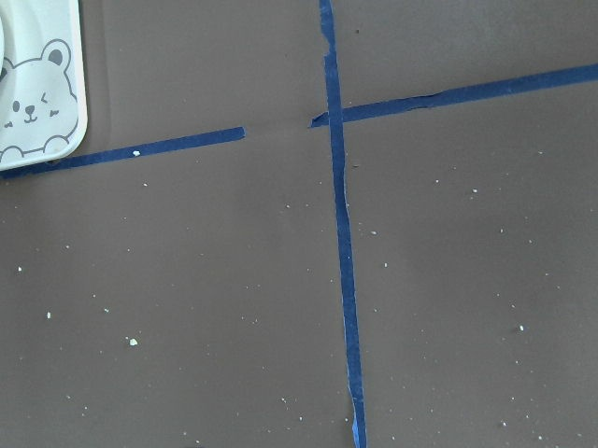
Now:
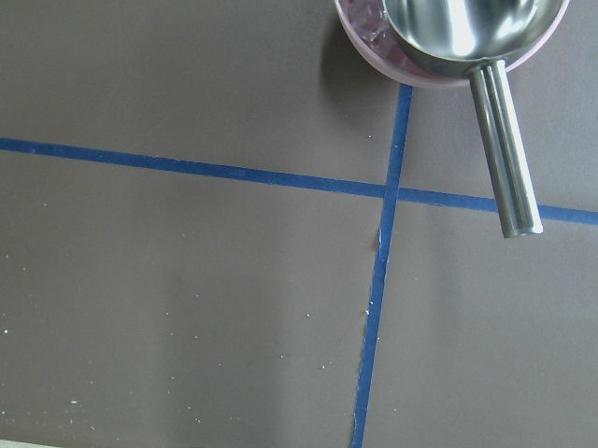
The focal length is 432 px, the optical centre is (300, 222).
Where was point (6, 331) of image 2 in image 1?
[521, 328]
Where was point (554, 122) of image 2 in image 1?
out of view
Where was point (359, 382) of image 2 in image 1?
out of view
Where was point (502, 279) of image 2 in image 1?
out of view
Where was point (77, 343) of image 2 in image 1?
out of view
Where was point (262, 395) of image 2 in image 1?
out of view
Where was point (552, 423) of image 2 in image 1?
out of view
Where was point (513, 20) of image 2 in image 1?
out of view
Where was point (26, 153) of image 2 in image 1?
[499, 97]
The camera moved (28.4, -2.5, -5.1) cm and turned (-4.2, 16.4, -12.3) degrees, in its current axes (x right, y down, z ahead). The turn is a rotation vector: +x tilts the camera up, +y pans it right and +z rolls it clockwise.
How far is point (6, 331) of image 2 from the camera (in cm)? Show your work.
In image 1: (521, 328)
Lens distortion: small
With the camera's turn undone = (521, 328) rotated by (4.2, -16.4, 12.3) degrees = (359, 315)
Parallax in x = 359 - 6 = 353 px
Pixels from centre = 359 - 300 = 59 px
Depth = (focal length * move right - pixels from centre * move ahead) / parallax = (432 * 28.4 - 59 * (-5.1)) / 353 = (12268.8 - (-300.9)) / 353 = 12569.7 / 353 = 35.6 cm
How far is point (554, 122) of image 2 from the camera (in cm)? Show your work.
In image 1: out of view, so can't triangulate
Estimated depth ~ 33.1 cm
